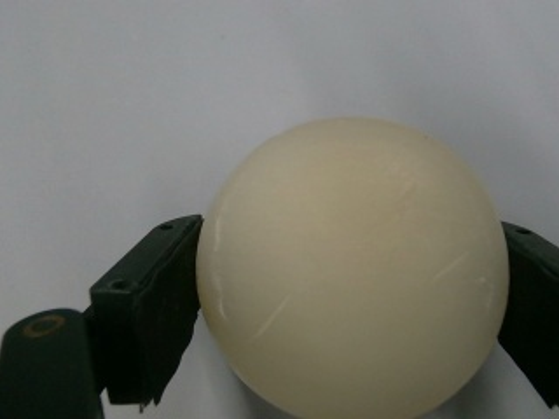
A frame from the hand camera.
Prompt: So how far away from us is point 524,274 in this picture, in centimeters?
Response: 6.9cm.

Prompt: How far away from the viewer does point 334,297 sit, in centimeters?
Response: 6.2cm.

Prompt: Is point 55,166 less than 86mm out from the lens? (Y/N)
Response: N.

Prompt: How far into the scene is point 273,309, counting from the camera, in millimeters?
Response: 63mm.

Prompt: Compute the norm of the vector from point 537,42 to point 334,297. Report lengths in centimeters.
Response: 11.7cm.

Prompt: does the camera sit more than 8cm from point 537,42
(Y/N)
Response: Y.

